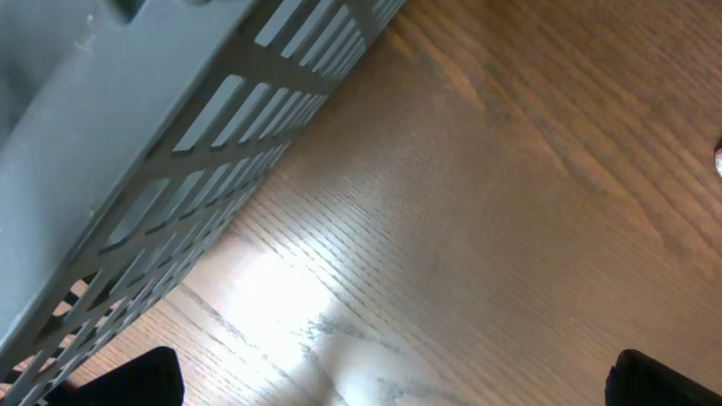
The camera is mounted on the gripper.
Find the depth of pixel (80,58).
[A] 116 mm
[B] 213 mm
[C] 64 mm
C
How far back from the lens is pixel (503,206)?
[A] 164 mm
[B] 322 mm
B
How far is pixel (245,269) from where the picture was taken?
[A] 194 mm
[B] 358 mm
B
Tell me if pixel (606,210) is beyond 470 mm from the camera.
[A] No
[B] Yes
A
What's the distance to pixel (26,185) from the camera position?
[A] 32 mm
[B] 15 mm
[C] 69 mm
C
